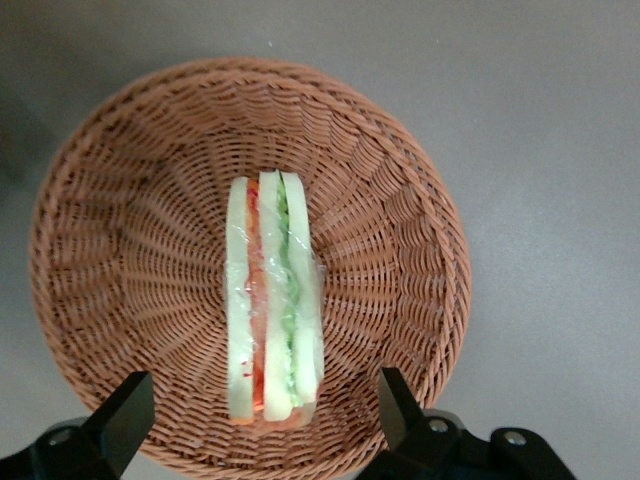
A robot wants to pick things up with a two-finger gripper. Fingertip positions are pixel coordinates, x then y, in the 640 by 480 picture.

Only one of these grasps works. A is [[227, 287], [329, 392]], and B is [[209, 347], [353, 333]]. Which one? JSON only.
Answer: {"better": "B", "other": "slips"}

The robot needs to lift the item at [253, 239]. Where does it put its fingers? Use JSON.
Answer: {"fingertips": [[222, 337], [338, 335]]}

